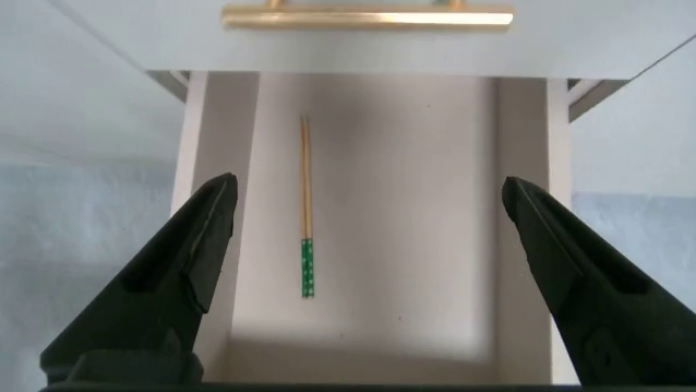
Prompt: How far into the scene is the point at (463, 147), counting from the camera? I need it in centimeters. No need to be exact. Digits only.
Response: 47

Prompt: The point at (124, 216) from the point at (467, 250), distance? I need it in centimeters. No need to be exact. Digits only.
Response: 82

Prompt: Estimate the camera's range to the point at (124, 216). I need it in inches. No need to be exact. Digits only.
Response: 35

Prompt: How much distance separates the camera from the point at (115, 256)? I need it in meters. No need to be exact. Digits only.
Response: 0.87

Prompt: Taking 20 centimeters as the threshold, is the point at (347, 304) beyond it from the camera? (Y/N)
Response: Y

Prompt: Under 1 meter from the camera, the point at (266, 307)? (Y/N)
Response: Y

